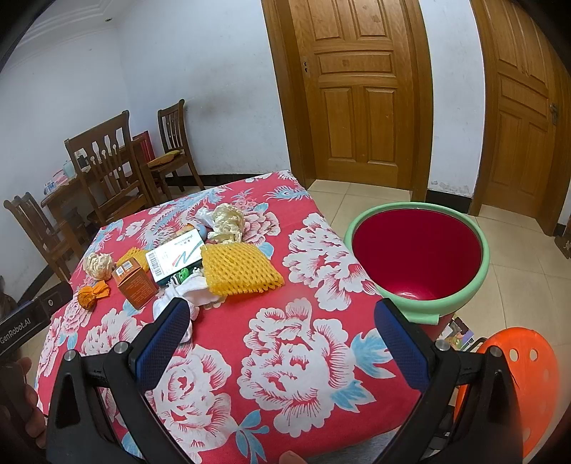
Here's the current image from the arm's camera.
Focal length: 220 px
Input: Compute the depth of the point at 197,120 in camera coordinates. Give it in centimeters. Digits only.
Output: 165
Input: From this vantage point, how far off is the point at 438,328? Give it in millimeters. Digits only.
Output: 256
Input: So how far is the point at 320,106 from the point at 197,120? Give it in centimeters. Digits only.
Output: 107
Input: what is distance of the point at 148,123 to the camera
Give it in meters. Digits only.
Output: 1.87
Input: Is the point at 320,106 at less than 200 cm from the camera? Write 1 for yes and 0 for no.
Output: 1
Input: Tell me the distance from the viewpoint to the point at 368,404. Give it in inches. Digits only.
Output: 5
